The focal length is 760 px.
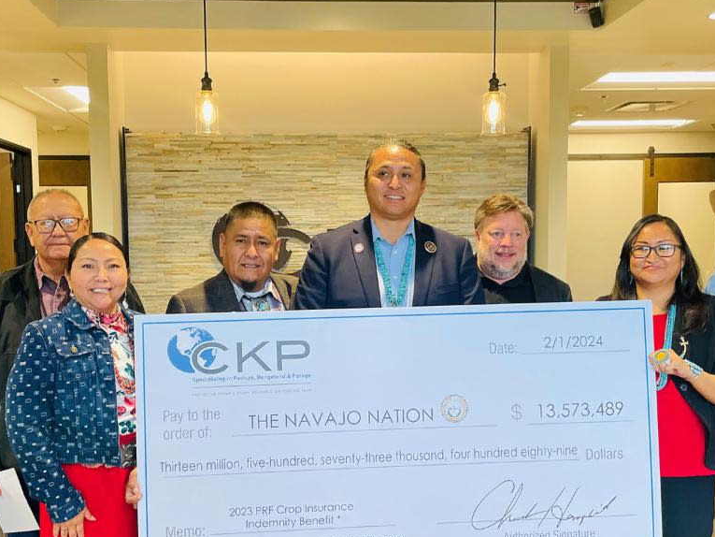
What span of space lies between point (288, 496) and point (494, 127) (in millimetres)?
2817

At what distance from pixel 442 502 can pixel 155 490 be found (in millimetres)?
787

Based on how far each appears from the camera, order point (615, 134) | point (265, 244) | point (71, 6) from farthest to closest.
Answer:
point (615, 134)
point (71, 6)
point (265, 244)

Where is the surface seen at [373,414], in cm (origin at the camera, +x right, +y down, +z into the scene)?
(4, 40, 207)

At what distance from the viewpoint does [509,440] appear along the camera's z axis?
2.10 metres

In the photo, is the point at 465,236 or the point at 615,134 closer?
the point at 465,236

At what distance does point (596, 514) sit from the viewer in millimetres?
2111

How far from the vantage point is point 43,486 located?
1.87m

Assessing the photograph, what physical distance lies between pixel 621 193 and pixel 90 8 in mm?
7426

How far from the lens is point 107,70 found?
495 centimetres

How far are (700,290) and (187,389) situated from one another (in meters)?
1.52

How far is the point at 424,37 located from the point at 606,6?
3.61ft

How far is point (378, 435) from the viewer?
2.07 meters

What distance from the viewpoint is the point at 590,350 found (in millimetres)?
2129

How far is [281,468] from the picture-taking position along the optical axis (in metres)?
2.04

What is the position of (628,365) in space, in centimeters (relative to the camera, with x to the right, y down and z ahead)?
(76, 27, 213)

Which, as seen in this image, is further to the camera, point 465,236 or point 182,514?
point 465,236

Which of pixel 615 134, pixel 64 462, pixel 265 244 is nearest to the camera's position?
pixel 64 462

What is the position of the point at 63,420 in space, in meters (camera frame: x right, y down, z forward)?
(-0.77, 0.40, 1.93)

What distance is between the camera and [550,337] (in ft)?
6.98

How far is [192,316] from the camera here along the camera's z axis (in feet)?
6.56

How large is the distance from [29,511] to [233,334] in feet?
2.66
